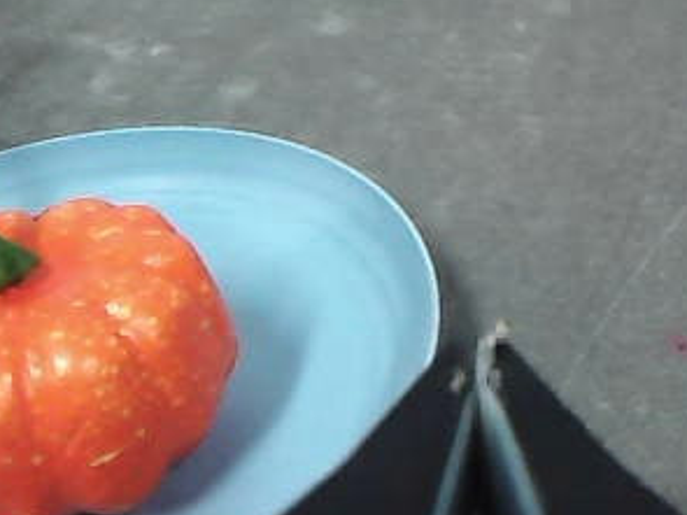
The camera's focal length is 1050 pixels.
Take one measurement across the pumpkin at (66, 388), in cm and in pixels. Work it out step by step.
True size ≈ 7.6 cm
Endpoints: (16, 212), (102, 513)
Size in the image = sqrt((102 - 16)^2 + (513 - 212)^2) = 313 px
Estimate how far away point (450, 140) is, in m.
0.39
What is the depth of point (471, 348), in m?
0.30
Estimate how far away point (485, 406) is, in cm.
10.8
